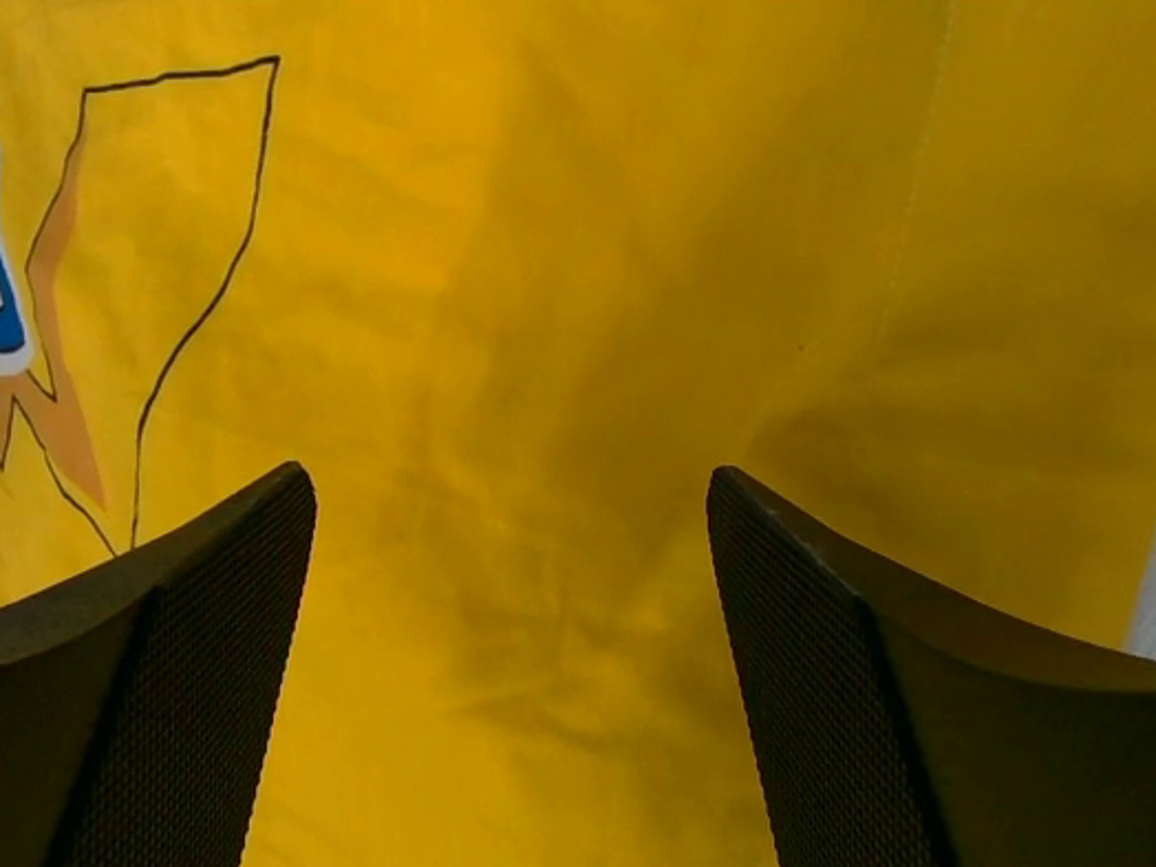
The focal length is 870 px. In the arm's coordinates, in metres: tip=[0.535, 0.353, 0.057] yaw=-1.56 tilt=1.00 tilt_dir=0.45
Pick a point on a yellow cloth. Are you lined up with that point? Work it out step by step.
Yellow cloth: pixel (799, 166)
Going straight down, the gripper lands at: (575, 465)
Gap right in the image: about 0.045 m
Gap up in the image: about 0.053 m
Image right, in the arm's axes = (cos(yaw), sin(yaw)) = (cos(-1.56), sin(-1.56)) = (0.011, -1.000)
Image up, in the arm's axes = (-sin(yaw), cos(yaw)) = (1.000, 0.011)
Move = gap right * image right + gap up * image up = 0.045 * (0.011, -1.000) + 0.053 * (1.000, 0.011) = (0.053, -0.044) m
Goal = tip + move = (0.535, 0.353) + (0.053, -0.044) = (0.588, 0.309) m
Length of the move = sqrt(0.053^2 + (-0.044)^2) = 0.069 m
Lined up (within 0.02 m)? 0.069 >= 0.02, so no
